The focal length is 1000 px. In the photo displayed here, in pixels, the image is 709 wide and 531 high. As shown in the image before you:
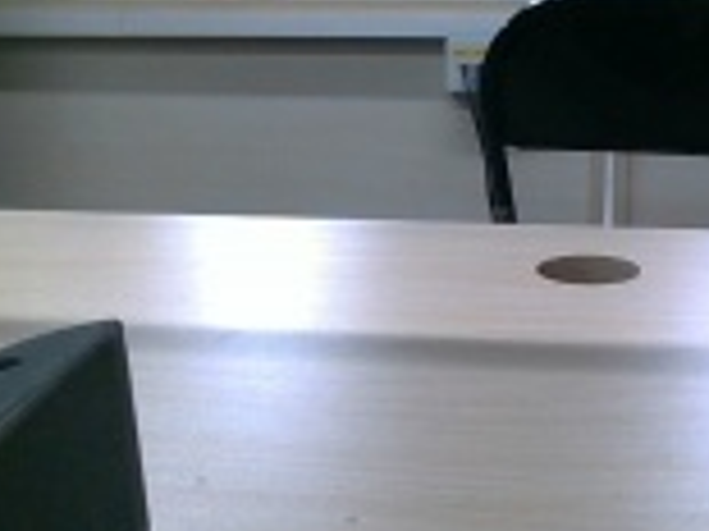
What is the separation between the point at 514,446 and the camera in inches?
12.03

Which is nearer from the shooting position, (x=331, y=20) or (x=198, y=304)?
(x=198, y=304)

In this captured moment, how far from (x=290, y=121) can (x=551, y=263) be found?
48.49 inches

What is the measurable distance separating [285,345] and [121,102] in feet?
4.700

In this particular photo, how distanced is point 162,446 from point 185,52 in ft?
4.770

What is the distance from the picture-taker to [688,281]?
0.461m

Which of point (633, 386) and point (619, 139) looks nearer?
point (633, 386)

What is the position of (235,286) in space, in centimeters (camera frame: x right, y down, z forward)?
(-5.1, 1.0, 46.8)

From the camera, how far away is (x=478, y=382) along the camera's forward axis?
35.3 cm

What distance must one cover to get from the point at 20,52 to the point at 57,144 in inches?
6.21

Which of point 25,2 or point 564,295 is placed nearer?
point 564,295

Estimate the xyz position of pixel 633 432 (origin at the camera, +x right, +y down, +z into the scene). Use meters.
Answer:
(0.090, 0.054, 0.311)

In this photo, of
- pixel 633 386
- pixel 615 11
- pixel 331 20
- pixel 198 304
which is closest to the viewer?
pixel 633 386

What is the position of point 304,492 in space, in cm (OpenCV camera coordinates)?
(-1.3, 6.4, 28.9)

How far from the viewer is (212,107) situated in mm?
1718

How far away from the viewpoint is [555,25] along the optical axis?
3.071 ft

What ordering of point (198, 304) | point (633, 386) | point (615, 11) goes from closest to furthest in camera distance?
point (633, 386) → point (198, 304) → point (615, 11)

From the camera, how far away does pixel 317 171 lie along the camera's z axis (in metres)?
1.701

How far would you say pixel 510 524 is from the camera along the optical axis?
264mm

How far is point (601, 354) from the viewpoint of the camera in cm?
37.2

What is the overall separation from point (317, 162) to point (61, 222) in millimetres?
1094

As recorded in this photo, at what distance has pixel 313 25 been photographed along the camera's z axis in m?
1.623

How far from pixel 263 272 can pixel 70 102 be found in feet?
4.549
